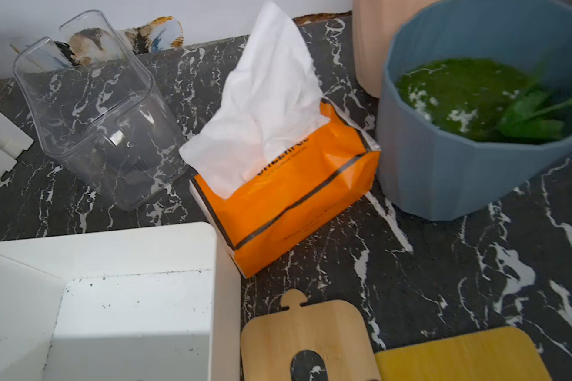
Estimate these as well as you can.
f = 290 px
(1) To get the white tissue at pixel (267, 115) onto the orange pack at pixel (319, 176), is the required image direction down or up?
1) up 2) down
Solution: 2)
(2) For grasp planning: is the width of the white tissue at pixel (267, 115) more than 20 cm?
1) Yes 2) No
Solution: 2)
